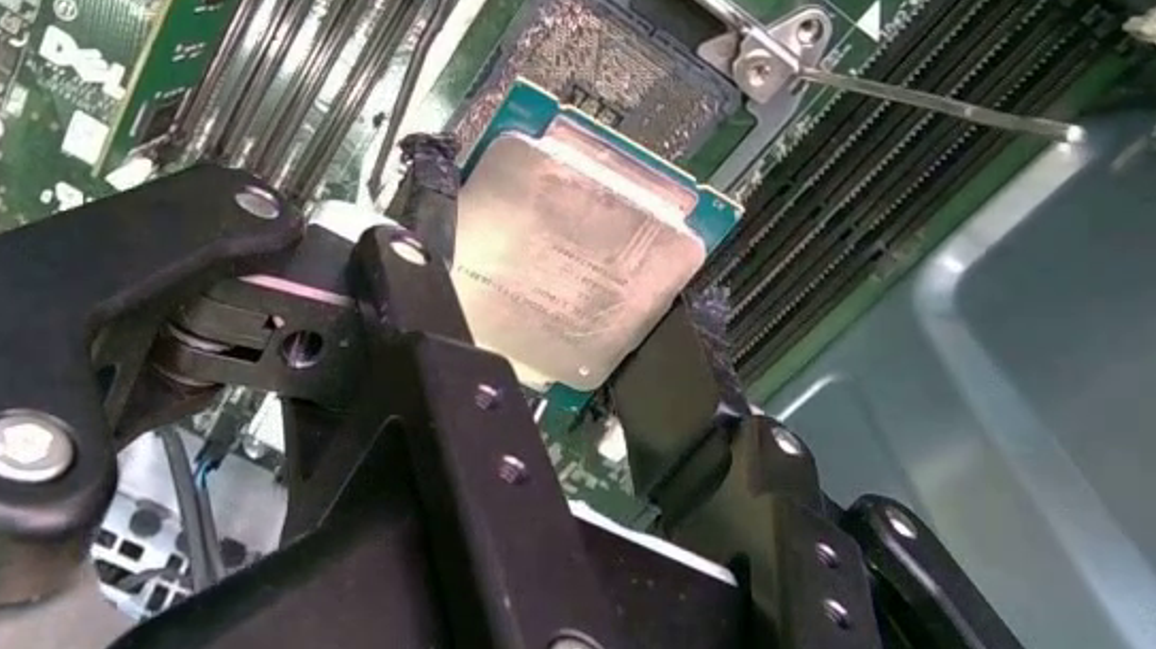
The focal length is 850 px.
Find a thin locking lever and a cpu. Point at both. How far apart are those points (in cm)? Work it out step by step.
Thin locking lever: pixel (931, 101), depth ~ 14.0 cm
Cpu: pixel (584, 235), depth ~ 14.1 cm
Difference across the image ~ 6.2 cm
Depth difference = 14.1 - 14.0 = 0.1 cm
Total distance = sqrt(difference across the image**2 + depth difference**2) = sqrt(6.2**2 + 0.1**2) = 6.2 cm
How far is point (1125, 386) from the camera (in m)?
0.152
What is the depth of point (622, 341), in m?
0.154
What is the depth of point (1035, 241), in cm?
18.8
